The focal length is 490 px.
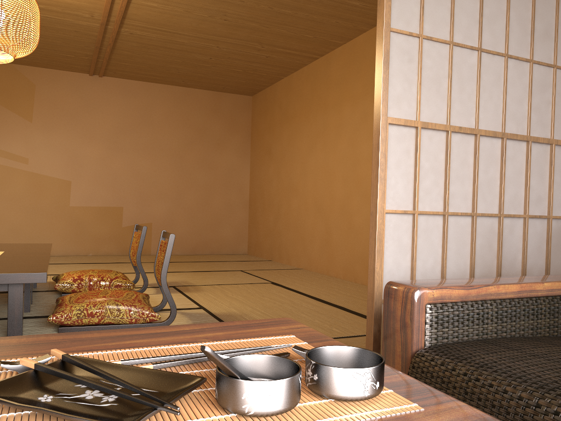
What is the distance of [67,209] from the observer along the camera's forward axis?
662 centimetres

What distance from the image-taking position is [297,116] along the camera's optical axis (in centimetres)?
618

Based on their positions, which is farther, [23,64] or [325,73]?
[23,64]

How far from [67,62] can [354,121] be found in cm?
378

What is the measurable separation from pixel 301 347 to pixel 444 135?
268 centimetres

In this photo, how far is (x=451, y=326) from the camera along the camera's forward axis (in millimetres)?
1152

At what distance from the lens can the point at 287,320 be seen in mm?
854

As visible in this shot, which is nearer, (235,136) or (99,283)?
(99,283)

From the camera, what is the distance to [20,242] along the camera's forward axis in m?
6.39

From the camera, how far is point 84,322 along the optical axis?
2634 mm

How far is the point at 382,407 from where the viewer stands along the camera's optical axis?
479 millimetres

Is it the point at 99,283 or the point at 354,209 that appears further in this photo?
the point at 354,209

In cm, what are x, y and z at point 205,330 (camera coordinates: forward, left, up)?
(77, 12, -17)

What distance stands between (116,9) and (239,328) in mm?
4463

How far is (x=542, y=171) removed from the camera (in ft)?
11.9

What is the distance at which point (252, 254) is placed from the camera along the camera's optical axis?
750 cm

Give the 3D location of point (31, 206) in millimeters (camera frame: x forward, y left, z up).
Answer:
(6435, 3299, 183)

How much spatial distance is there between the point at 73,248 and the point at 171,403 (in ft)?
22.4

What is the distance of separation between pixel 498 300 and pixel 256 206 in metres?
6.25

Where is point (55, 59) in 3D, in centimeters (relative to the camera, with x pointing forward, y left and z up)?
(605, 280, 200)

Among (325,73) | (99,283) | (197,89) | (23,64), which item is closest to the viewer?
(99,283)

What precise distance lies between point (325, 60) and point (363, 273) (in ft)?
8.20

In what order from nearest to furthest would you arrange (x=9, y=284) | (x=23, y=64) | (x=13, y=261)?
(x=9, y=284) < (x=13, y=261) < (x=23, y=64)
